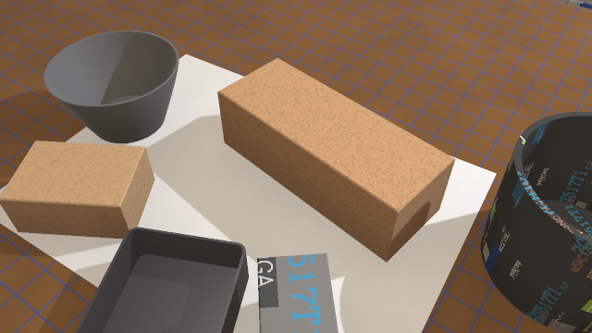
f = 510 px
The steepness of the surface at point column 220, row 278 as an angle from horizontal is 0°.
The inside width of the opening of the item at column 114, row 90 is 3.5 inches.
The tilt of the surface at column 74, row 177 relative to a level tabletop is 0°.
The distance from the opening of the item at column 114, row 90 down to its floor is 1.9 inches.
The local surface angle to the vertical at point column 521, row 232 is 1°.
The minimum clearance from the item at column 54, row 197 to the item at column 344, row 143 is 2.2 inches.
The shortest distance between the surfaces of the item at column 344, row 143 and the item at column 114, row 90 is 1.4 inches.
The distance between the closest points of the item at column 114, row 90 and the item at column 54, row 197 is 0.8 inches.
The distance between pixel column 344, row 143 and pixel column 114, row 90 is 8.0 inches.
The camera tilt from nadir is 44°.
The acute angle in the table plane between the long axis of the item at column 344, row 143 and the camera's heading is 46°.
